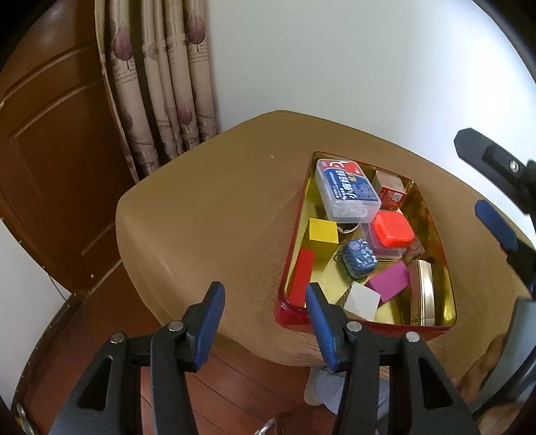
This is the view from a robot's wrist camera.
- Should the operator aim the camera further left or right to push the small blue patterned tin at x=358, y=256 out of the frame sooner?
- Left
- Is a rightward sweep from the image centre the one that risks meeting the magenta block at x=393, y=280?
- Yes
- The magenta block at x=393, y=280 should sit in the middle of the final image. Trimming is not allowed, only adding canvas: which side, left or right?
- Right
